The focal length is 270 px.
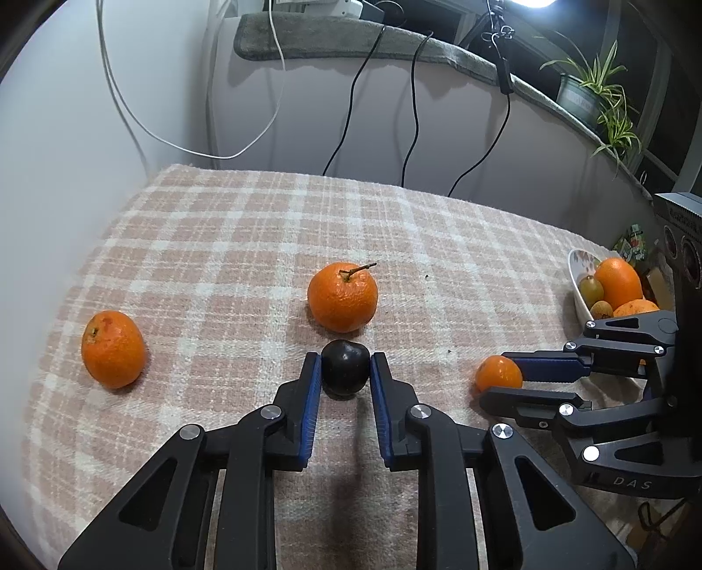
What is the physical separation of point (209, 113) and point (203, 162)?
84mm

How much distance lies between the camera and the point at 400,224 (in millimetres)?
220

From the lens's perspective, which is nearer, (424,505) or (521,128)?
(424,505)

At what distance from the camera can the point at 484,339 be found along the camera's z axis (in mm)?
161

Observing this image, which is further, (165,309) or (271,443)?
(165,309)

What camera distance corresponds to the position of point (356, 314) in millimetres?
134

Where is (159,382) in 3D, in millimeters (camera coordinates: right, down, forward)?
(-94, 46, 107)

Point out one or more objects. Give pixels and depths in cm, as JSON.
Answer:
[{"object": "dark plum", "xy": [345, 367], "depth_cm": 11.5}, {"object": "table", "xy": [246, 228], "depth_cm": 18.7}, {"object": "stemmed orange", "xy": [342, 297], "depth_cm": 13.0}]

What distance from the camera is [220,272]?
0.158 metres

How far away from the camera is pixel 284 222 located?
197 millimetres

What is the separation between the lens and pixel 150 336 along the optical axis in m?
0.121

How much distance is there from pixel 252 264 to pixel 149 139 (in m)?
0.215

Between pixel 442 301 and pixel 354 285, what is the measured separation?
0.245ft

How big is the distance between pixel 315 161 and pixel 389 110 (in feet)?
0.501

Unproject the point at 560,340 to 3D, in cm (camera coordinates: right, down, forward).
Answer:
(18.1, 4.2, 17.3)

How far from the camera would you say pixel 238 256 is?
0.553 ft

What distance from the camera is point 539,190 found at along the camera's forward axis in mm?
460

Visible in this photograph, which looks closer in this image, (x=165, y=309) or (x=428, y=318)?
(x=165, y=309)
